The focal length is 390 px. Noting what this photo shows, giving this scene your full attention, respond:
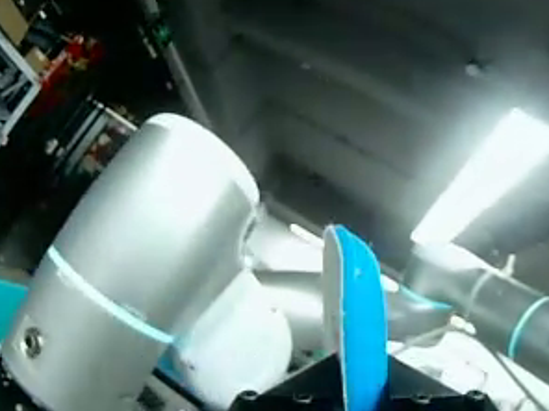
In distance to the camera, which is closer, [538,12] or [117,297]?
[117,297]

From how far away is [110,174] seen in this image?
21.3 centimetres

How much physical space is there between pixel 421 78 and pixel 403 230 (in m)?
2.481

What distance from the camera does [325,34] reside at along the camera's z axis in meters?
2.799

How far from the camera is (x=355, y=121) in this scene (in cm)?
347.0

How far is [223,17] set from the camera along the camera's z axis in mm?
3126

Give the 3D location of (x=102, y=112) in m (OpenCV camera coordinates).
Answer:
(-1.943, -1.020, 3.985)

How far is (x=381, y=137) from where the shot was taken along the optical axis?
342.9cm

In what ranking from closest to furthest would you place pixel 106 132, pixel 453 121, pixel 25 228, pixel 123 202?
pixel 123 202, pixel 453 121, pixel 25 228, pixel 106 132

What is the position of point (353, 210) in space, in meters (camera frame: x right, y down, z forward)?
(1.023, 0.060, 5.031)

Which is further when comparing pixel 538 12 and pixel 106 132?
pixel 106 132

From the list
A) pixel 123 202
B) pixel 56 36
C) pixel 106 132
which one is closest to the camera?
pixel 123 202

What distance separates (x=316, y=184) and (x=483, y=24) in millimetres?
3445

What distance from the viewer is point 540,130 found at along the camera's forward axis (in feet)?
5.535

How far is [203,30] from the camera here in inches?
119.32

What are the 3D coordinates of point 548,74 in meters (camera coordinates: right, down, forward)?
(1.541, -0.798, 1.782)

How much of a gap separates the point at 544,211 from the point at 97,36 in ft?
14.444

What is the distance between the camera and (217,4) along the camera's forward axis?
2.961 metres

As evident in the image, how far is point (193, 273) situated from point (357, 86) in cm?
303.6

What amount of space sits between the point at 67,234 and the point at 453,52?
2507 mm

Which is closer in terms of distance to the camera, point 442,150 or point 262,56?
point 442,150

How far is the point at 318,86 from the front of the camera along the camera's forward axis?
3.393 m

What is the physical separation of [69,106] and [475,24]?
12.075 ft
